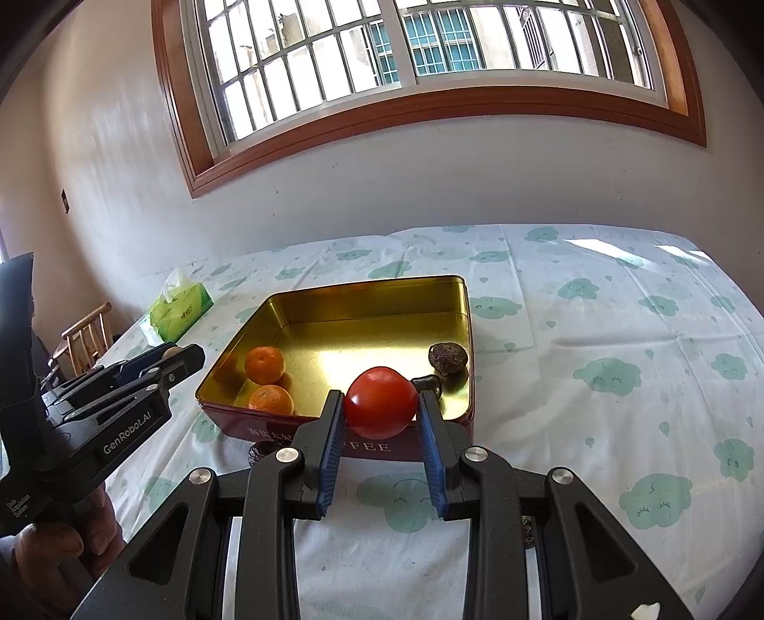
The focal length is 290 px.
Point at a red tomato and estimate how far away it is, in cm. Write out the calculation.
Pixel: (380, 401)
Opposite edges: (358, 434), (401, 374)
Span in the image = sqrt((401 - 358)^2 + (434 - 374)^2) = 74 px
Physical span ≈ 2.9 cm
Depth = focal length * physical span / span in the image = 290 * 2.9 / 74 = 11.4 cm
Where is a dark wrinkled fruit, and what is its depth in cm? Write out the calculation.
Pixel: (447, 358)
Opposite edges: (428, 358), (467, 358)
Span in the image = 467 - 428 = 39 px
Physical span ≈ 3.3 cm
Depth = focal length * physical span / span in the image = 290 * 3.3 / 39 = 24.5 cm
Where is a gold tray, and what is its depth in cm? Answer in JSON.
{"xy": [335, 332], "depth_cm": 33.8}
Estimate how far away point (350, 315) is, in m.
0.348
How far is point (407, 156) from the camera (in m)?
0.574
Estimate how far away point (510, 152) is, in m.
0.497
